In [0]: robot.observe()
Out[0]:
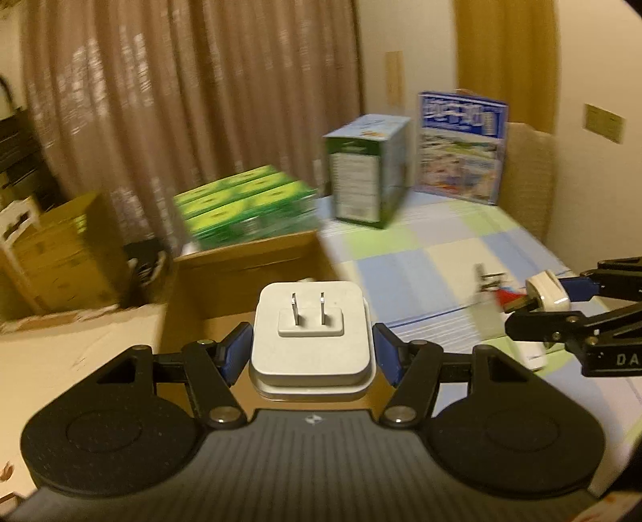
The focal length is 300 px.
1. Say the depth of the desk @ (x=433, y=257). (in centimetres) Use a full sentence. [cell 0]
The depth of the desk @ (x=433, y=257) is 55.7 centimetres.
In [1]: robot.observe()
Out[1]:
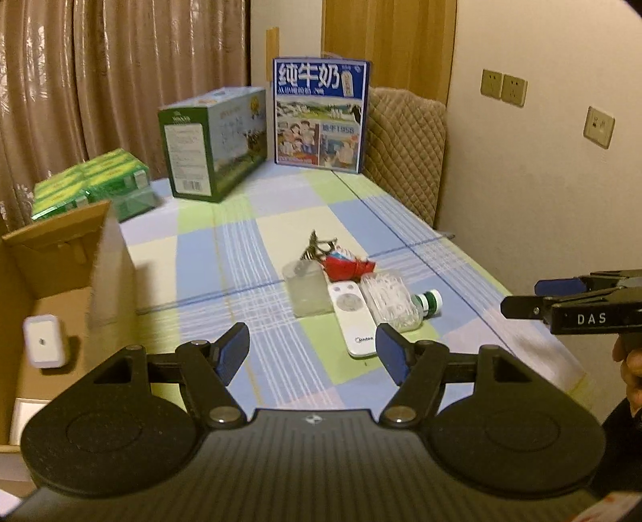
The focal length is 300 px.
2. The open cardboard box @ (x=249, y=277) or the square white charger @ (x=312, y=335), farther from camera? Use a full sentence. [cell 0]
Comparing how far the open cardboard box @ (x=249, y=277) and the square white charger @ (x=312, y=335) are from the camera, the farther is the open cardboard box.
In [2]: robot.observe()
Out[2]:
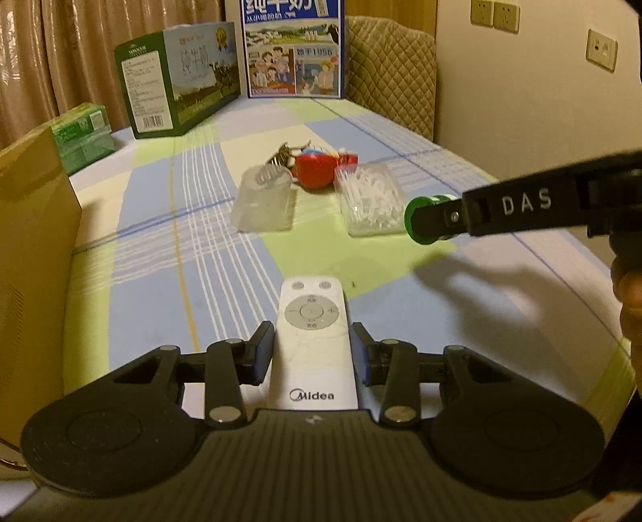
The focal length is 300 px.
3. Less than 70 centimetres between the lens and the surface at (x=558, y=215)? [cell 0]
No.
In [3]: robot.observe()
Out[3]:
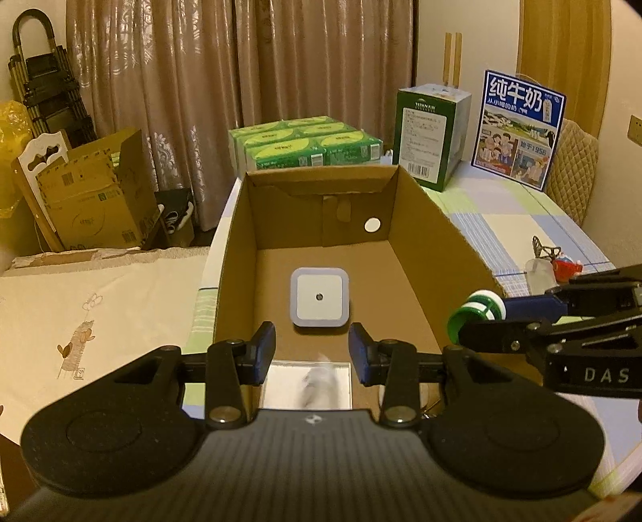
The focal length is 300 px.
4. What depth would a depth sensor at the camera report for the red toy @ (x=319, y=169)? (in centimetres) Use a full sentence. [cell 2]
The red toy @ (x=319, y=169) sits 29.6 centimetres from the camera.
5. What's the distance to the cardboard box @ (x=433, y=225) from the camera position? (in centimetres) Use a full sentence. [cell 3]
The camera sees the cardboard box @ (x=433, y=225) at a depth of 31.1 centimetres.
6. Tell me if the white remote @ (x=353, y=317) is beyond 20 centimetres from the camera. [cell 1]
Yes.
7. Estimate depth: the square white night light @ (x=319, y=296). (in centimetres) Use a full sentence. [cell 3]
In camera coordinates, the square white night light @ (x=319, y=296) has a depth of 32.5 centimetres.
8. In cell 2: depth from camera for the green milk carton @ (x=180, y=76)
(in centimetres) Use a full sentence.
The camera sees the green milk carton @ (x=180, y=76) at a depth of 42.1 centimetres.
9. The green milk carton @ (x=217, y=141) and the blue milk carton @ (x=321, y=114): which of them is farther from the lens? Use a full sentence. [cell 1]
Of the green milk carton @ (x=217, y=141) and the blue milk carton @ (x=321, y=114), the one farther from the camera is the blue milk carton.
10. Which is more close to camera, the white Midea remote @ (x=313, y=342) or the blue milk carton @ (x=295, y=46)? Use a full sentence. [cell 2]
Between the white Midea remote @ (x=313, y=342) and the blue milk carton @ (x=295, y=46), the one closer to the camera is the white Midea remote.
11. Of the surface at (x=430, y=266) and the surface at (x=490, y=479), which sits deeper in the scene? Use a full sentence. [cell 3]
Comparing the surface at (x=430, y=266) with the surface at (x=490, y=479), the object at greater depth is the surface at (x=430, y=266).
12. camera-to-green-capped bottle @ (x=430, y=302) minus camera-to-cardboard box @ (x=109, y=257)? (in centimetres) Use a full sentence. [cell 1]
The green-capped bottle @ (x=430, y=302) is more remote from the camera than the cardboard box @ (x=109, y=257) by 7.4 centimetres.
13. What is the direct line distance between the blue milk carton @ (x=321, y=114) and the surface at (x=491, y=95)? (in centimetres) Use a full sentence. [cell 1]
The surface at (x=491, y=95) lies at a distance from the blue milk carton @ (x=321, y=114) of about 58.3 centimetres.
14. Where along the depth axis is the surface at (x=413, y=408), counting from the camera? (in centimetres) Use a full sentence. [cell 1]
The depth of the surface at (x=413, y=408) is 6.2 centimetres.
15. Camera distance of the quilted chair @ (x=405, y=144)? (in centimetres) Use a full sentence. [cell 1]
The quilted chair @ (x=405, y=144) is at a depth of 85.4 centimetres.
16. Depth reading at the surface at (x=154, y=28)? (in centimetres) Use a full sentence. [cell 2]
The surface at (x=154, y=28) sits 92.7 centimetres from the camera.
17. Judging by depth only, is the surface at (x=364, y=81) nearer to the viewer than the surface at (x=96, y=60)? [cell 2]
Yes.
